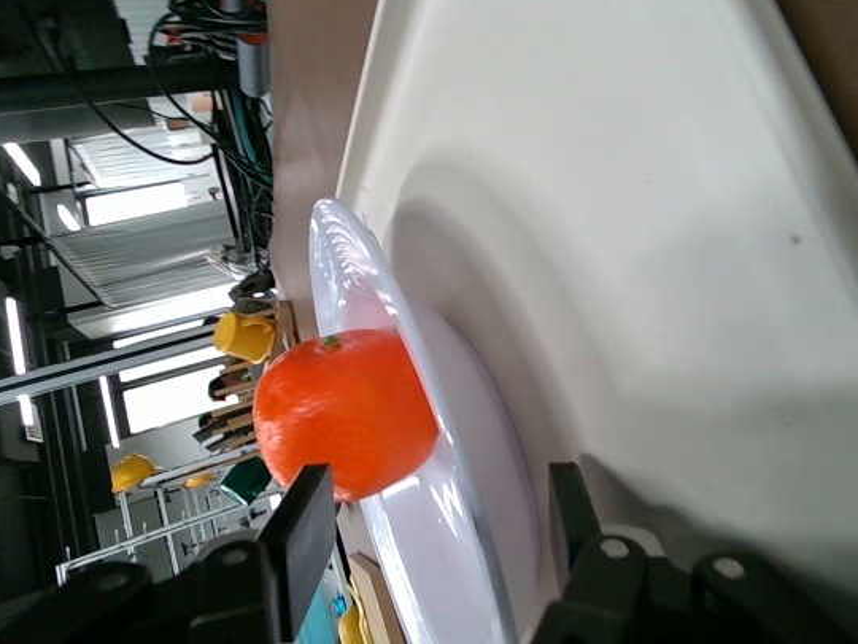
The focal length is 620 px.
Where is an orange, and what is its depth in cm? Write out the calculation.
Position in the image: (340, 401)
Edge pixels: (311, 341), (370, 494)
Size in the image = sqrt((370 - 311)^2 + (494 - 341)^2) = 164 px
Actual size ≈ 6.1 cm
Depth = focal length * actual size / size in the image = 620 * 6.1 / 164 = 23.1 cm
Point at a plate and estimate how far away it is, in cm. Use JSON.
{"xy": [453, 528], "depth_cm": 25.5}
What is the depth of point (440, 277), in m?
0.234
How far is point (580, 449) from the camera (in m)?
0.161
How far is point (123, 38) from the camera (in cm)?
74.0
